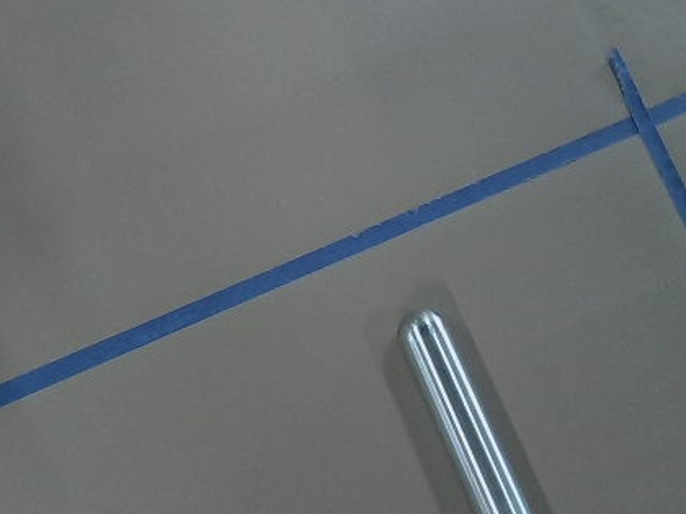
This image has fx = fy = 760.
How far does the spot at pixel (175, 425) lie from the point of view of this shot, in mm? 352 mm
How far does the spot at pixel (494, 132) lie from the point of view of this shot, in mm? 397 mm
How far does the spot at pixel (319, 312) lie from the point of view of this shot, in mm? 370 mm
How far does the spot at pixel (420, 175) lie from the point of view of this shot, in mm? 388 mm
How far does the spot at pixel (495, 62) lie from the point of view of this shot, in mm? 403 mm
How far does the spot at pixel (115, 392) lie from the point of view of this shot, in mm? 350 mm
